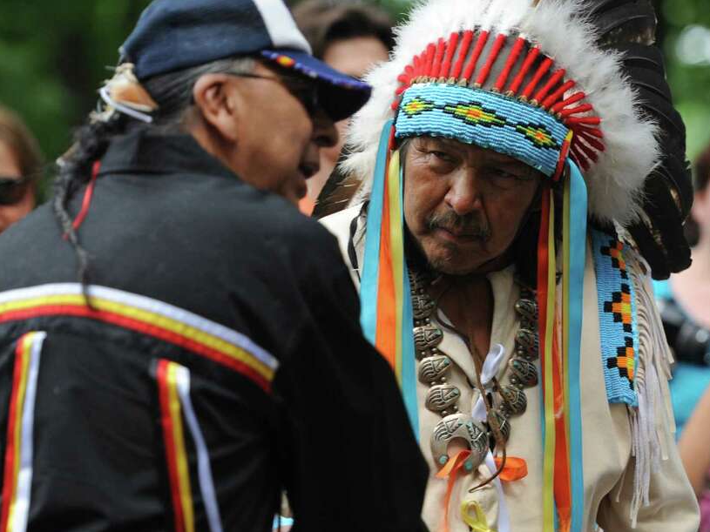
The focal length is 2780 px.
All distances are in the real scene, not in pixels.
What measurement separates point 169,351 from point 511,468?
6.62 feet

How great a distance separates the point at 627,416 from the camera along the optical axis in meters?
5.85

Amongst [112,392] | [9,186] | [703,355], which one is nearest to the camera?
[112,392]

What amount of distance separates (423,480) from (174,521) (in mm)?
567

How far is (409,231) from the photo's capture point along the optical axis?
19.3 feet

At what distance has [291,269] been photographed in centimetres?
385

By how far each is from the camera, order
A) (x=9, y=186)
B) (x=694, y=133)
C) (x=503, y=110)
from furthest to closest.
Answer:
1. (x=694, y=133)
2. (x=9, y=186)
3. (x=503, y=110)

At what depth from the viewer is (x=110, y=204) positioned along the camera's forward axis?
3964mm

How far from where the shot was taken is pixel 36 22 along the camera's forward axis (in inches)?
992

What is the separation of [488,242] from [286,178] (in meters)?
1.61

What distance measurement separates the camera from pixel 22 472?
12.3 feet

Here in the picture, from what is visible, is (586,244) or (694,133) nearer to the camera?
(586,244)

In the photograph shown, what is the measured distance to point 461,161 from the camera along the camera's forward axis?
225 inches

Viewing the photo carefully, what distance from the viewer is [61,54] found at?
2695 cm

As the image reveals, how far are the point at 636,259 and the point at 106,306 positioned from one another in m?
2.63

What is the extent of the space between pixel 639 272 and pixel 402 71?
70 centimetres

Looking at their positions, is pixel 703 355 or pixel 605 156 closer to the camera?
pixel 605 156

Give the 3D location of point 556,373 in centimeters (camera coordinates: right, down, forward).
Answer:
(42, 22, 577)

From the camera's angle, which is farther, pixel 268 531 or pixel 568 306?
pixel 568 306

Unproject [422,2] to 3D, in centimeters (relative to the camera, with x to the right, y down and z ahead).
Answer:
(15, -59, 620)

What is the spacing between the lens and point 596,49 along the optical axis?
19.2 ft

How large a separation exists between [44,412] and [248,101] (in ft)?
1.98

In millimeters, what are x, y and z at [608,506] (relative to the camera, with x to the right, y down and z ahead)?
(549, 520, 6018)
